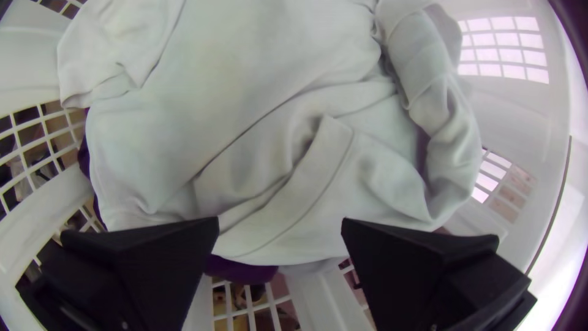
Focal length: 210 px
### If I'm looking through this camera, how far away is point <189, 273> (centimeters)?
7.5

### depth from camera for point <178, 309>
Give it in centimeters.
6.2

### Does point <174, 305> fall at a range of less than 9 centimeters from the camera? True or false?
true

